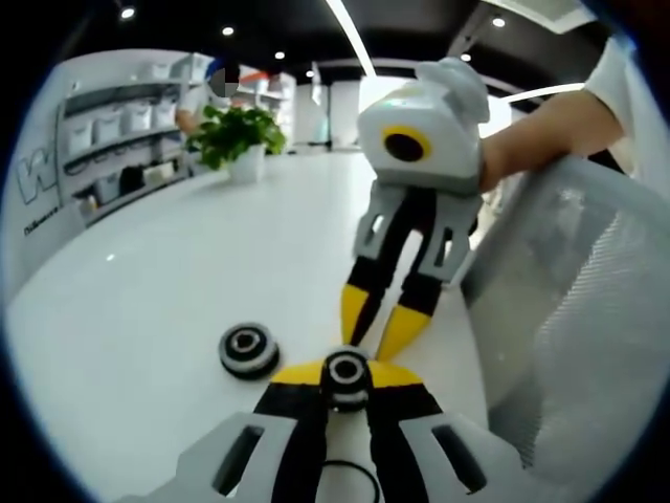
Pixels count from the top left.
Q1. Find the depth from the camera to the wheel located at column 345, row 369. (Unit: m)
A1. The camera is 0.123 m from the wheel located at column 345, row 369.

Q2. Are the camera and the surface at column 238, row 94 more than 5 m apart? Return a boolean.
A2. false

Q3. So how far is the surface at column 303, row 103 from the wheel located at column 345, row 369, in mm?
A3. Somewhere around 5595 mm.

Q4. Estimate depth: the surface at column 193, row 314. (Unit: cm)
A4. Approximately 17.2 cm.

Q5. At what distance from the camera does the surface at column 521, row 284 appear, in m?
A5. Around 0.157 m.

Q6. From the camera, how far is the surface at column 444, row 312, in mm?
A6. 184 mm, roughly.

